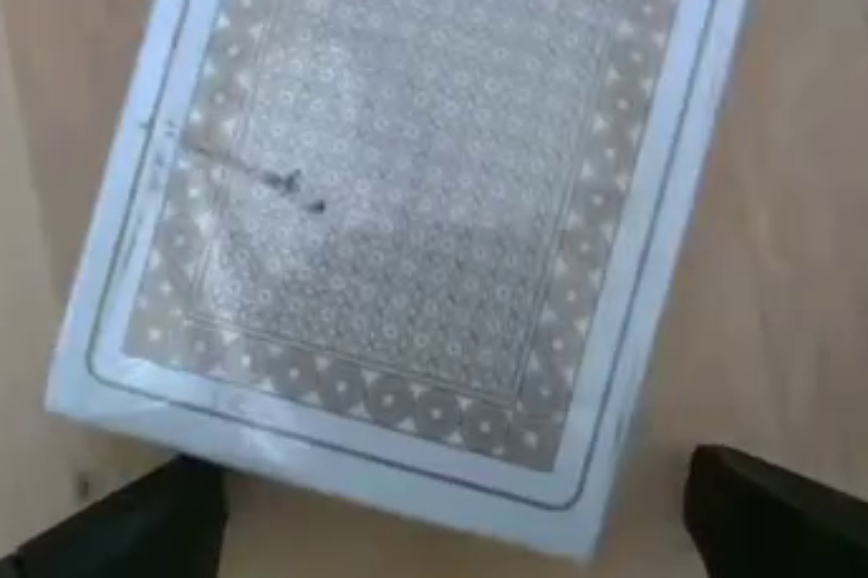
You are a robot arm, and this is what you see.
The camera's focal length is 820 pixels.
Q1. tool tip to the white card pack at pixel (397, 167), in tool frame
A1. About 0.8 centimetres left, 4.1 centimetres up and 0.7 centimetres back.

